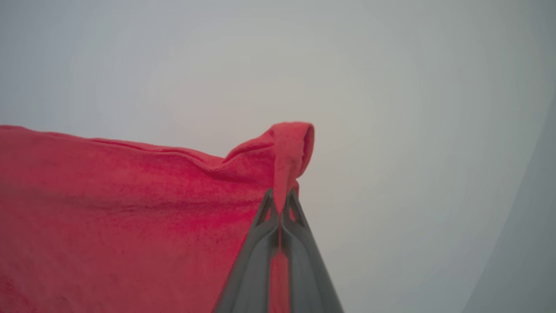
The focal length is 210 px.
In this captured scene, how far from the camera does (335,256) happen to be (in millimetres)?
354

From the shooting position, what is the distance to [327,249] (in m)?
0.352

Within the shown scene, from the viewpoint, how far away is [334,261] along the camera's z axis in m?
0.355
